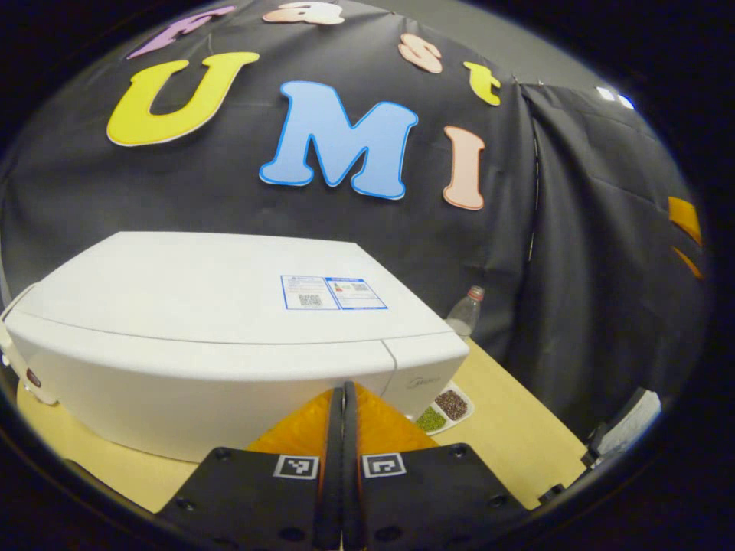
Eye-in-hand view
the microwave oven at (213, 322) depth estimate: 0.142 m
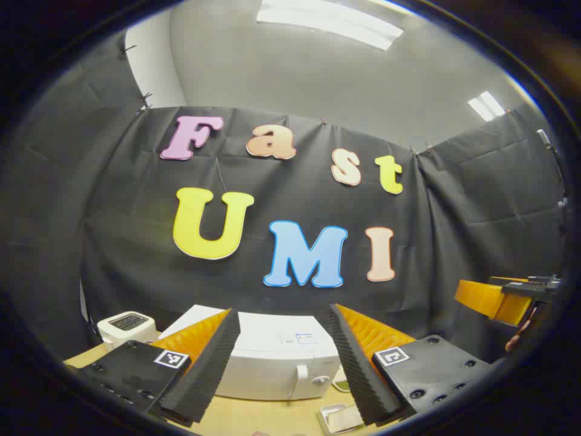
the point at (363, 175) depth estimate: 1.043 m
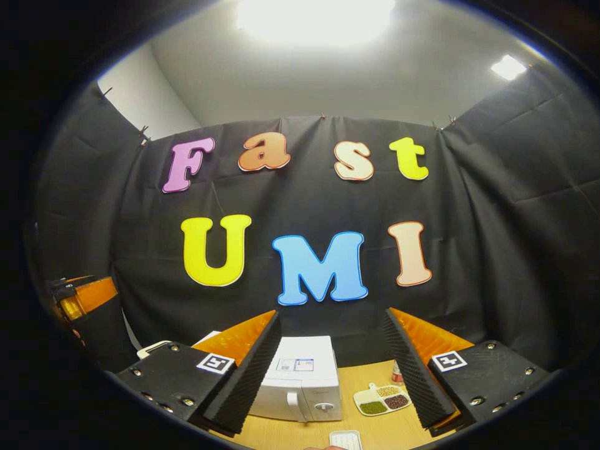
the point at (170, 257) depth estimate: 0.692 m
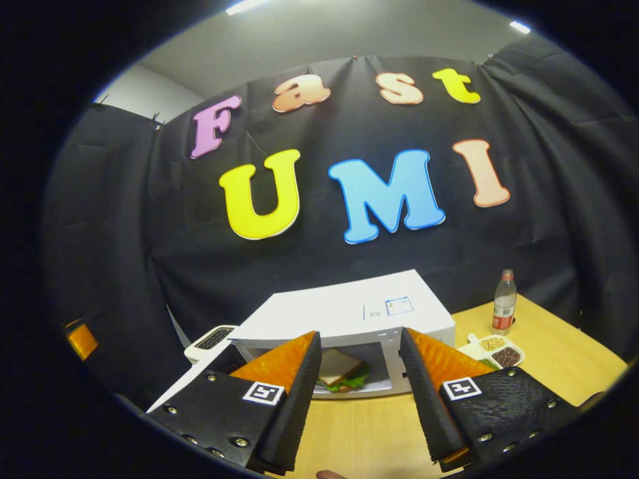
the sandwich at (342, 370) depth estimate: 0.408 m
